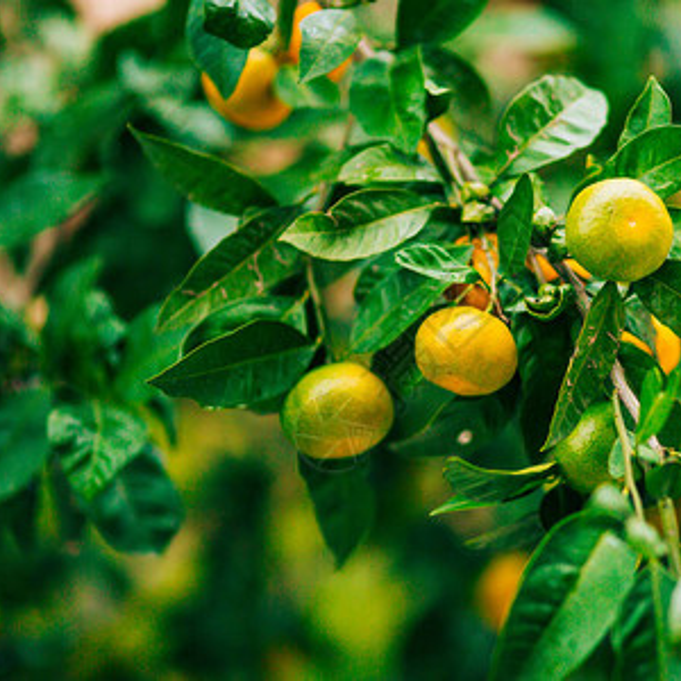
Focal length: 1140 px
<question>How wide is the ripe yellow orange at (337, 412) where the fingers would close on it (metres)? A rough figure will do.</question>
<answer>0.04</answer>
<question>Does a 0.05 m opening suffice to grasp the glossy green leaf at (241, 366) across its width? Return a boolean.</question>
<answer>True</answer>
